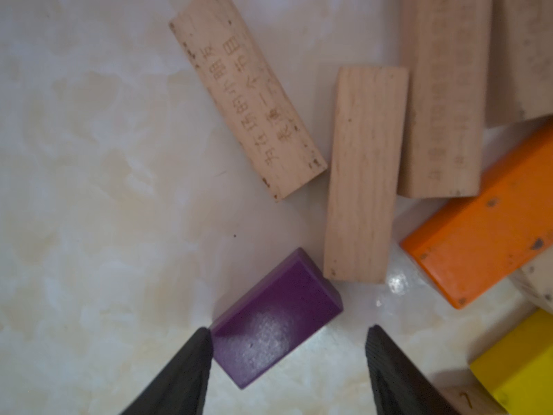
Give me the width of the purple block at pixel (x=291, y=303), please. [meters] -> 0.030 meters
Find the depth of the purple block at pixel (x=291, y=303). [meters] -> 0.097 meters
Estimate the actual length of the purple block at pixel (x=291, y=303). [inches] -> 2.4 inches
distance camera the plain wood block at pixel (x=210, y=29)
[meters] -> 0.087 meters
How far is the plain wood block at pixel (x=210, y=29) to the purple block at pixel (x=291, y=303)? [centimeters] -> 10.5 centimeters
